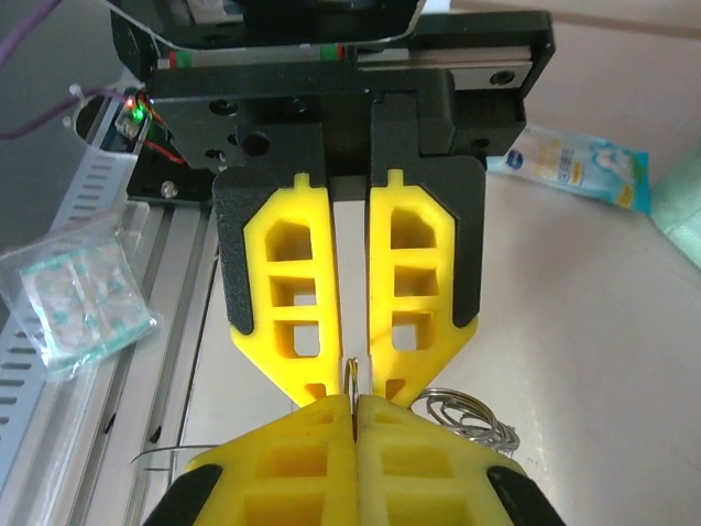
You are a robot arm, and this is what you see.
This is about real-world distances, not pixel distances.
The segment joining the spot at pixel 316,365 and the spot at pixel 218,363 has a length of 0.211 m.
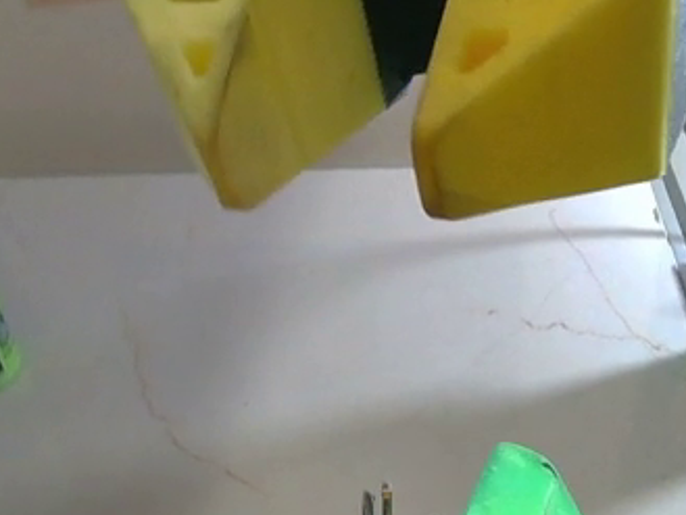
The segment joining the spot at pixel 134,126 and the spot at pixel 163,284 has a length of 0.263 m.
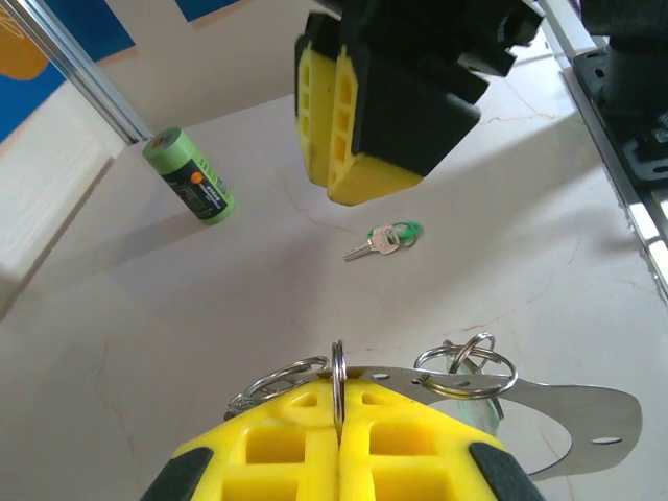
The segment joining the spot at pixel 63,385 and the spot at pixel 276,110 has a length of 0.447 m.
